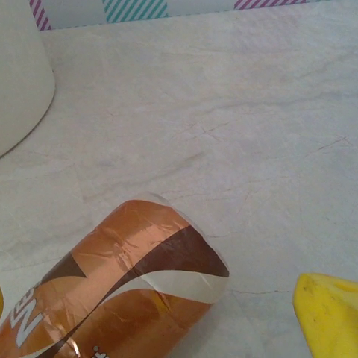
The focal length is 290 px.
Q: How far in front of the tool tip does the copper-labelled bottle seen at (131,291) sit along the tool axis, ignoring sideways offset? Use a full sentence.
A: Looking down the gripper's axis, the fingertips are behind the copper-labelled bottle seen at (131,291) by 0.8 cm.
